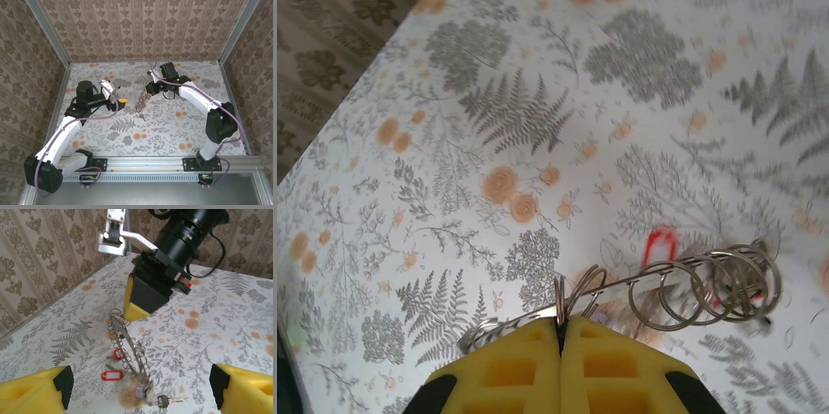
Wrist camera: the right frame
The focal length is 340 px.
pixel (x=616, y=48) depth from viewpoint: 33.3 cm
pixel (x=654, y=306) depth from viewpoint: 25.0 cm
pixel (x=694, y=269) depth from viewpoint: 24.2 cm
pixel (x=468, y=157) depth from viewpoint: 37.4 cm
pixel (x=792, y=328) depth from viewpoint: 21.2 cm
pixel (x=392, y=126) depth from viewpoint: 45.0 cm
